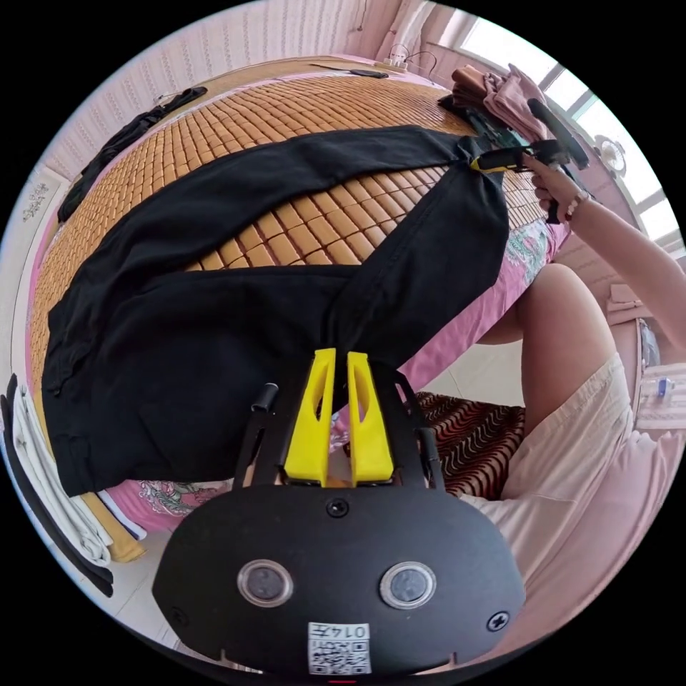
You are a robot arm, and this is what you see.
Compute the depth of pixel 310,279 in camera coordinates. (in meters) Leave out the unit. 0.189
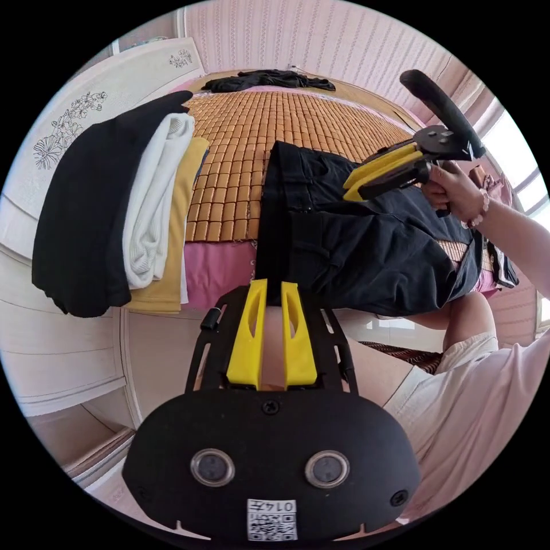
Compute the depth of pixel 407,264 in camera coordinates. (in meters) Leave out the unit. 0.323
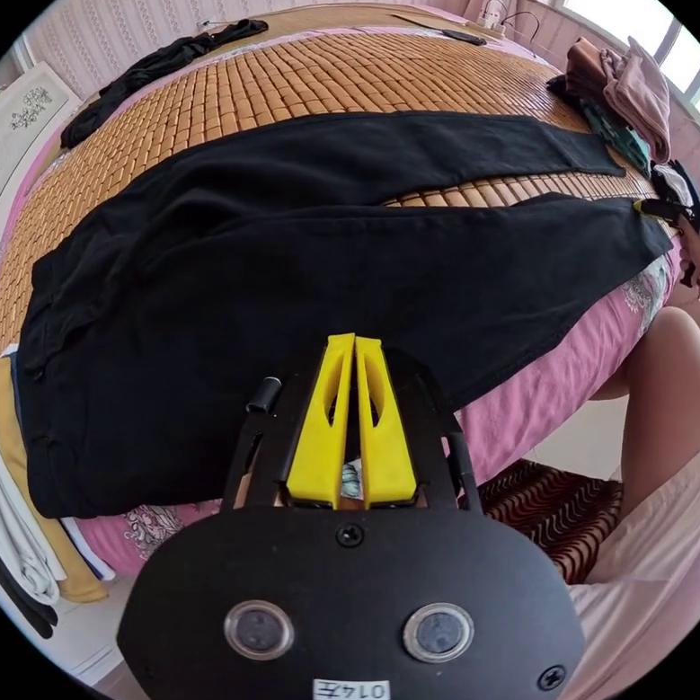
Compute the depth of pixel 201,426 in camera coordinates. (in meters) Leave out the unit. 0.173
